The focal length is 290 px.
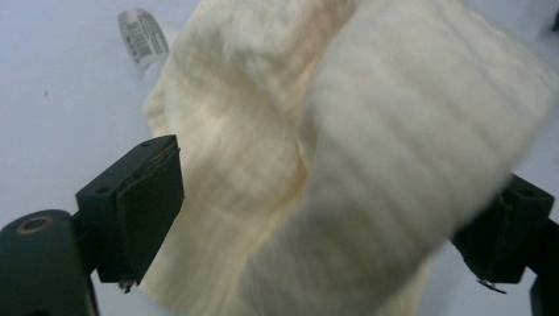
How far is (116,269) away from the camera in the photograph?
73 millimetres

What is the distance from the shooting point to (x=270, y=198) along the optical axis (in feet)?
0.501

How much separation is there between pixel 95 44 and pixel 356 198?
0.180 m

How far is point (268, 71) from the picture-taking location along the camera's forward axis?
0.153 meters

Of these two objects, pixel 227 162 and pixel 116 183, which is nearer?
pixel 116 183

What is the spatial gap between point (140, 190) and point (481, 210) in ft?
0.307

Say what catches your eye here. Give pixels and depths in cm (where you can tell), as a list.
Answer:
- white barcode tag (141,36): 17.6 cm
- cloth (317,163)

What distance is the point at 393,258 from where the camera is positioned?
0.277 ft

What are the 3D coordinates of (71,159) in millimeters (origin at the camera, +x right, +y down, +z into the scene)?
(-115, 1, 157)

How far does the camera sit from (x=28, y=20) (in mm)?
173

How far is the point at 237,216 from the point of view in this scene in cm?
15.3

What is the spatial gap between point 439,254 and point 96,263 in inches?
6.44

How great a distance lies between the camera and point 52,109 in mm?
162

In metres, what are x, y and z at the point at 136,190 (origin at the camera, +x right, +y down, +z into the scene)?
(-0.038, 0.009, 0.076)

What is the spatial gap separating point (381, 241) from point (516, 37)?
0.197m

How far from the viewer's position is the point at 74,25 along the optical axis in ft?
0.572

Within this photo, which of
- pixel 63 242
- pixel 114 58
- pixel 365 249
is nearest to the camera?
pixel 63 242

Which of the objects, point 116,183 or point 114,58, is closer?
point 116,183
